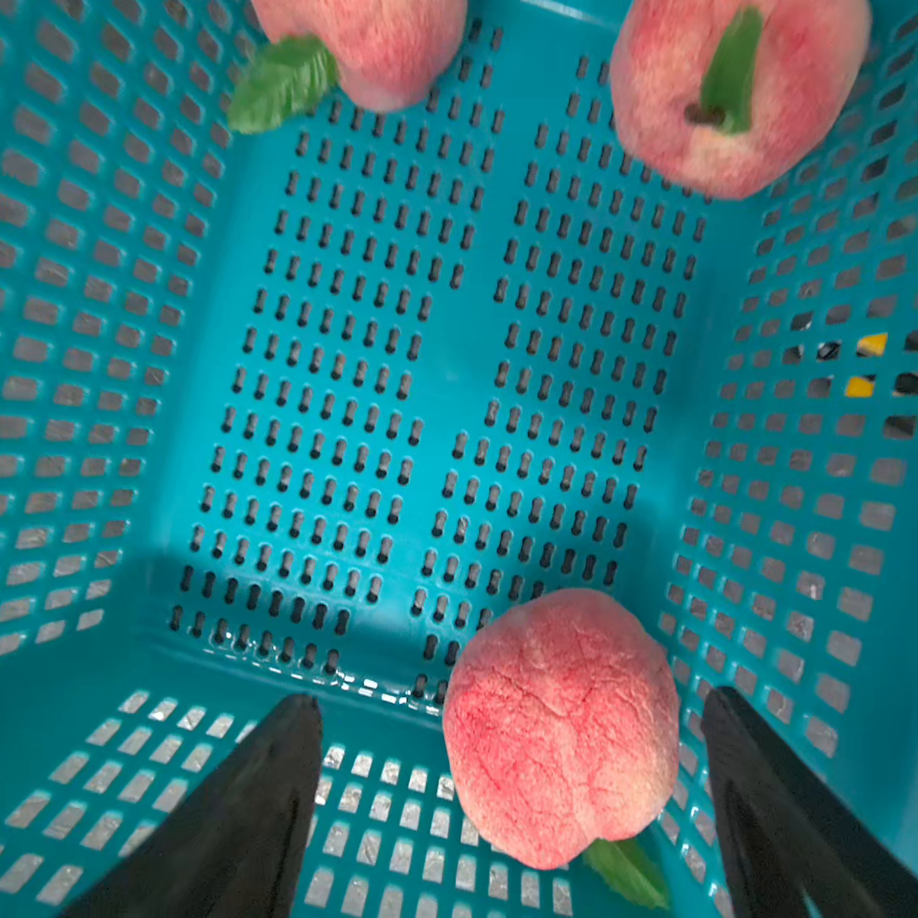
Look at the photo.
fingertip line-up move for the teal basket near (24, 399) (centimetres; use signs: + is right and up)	(-14.1, 3.2)
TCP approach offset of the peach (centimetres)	3.2
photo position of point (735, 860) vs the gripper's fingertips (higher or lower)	lower
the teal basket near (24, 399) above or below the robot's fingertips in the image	above
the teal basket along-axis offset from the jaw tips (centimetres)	7.4
